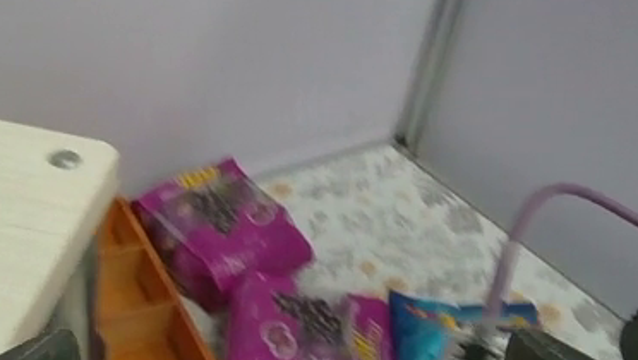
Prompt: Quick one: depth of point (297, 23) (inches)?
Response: 34.5 in.

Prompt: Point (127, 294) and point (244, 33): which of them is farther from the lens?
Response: Point (244, 33).

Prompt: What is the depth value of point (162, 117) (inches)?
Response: 32.2 in.

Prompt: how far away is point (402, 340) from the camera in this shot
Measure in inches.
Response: 26.8 in.

